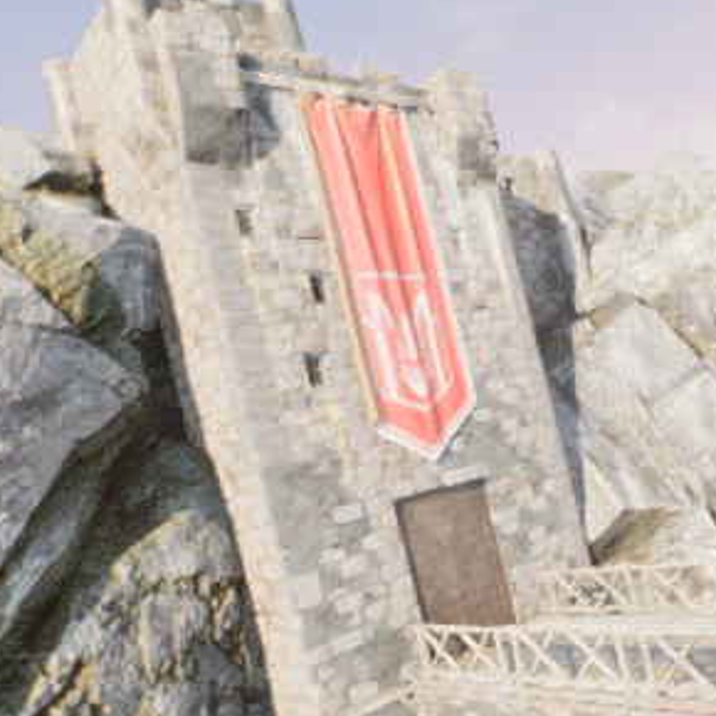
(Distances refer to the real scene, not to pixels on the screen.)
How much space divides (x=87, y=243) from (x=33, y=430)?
15.8 ft

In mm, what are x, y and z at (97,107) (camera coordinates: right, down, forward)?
(-7620, -7435, 26954)

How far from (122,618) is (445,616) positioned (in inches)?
283

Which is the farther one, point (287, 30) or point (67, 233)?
point (287, 30)

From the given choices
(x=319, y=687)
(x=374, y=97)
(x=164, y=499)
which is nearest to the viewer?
(x=319, y=687)

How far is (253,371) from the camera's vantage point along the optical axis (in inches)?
672

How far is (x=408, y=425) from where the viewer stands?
18.6 metres

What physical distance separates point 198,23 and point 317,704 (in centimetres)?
1424

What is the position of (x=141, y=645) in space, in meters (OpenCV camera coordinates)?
(-3.98, 5.49, 15.34)

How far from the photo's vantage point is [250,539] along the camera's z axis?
56.7 feet

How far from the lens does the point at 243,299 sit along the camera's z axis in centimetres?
1738

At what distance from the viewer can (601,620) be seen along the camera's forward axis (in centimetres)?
1730

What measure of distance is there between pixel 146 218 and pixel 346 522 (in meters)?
8.24

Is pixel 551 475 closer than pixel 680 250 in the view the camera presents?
Yes

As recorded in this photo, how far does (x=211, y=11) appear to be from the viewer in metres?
25.5

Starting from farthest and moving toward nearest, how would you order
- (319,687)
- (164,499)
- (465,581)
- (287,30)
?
(287,30) → (465,581) → (164,499) → (319,687)

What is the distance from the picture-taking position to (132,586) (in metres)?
15.6

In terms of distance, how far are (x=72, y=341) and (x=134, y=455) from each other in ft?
9.08

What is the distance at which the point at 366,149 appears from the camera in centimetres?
2004

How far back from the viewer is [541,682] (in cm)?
1410

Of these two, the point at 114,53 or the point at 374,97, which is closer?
the point at 114,53

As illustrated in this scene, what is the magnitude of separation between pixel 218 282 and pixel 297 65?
621 cm

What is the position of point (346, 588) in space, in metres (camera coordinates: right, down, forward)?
(-0.19, 5.01, 16.86)
